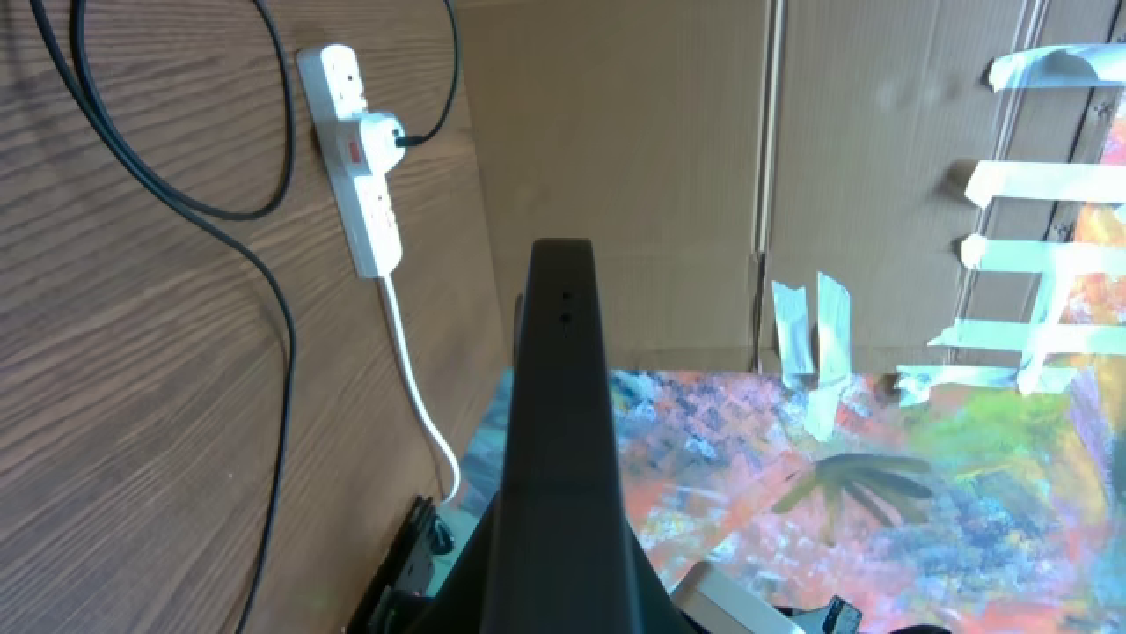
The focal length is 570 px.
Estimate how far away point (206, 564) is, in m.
0.376
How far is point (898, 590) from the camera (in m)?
1.184
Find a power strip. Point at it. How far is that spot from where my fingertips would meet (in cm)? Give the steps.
Where the fingertips would meet: pixel (558, 521), depth: about 9.5 cm
Power strip: pixel (358, 132), depth: about 47.7 cm
Forward = object depth - fingertip depth = 47.7 - 9.5 = 38.2 cm
Right of the fingertips: about -17.2 cm
Down from the fingertips: about -18.9 cm
Straight-line distance = sqrt(forward^2 + right^2 + down^2) = sqrt(38.2^2 + (-17.2)^2 + (-18.9)^2) = 46.0 cm
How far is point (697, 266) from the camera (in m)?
0.931
